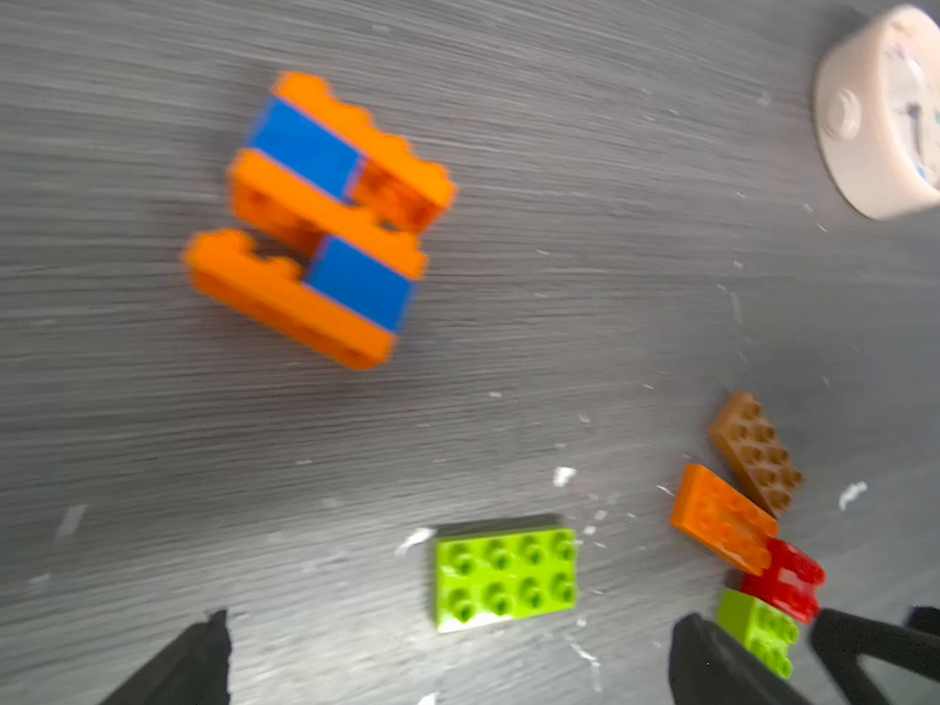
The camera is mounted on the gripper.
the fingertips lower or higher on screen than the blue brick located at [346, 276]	lower
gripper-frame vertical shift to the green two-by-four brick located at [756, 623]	down by 121 millimeters
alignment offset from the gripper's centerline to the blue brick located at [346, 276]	left by 29 millimeters, then up by 48 millimeters
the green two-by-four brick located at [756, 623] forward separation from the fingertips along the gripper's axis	101 millimeters
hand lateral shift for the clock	right by 296 millimeters
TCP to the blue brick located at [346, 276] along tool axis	89 millimeters
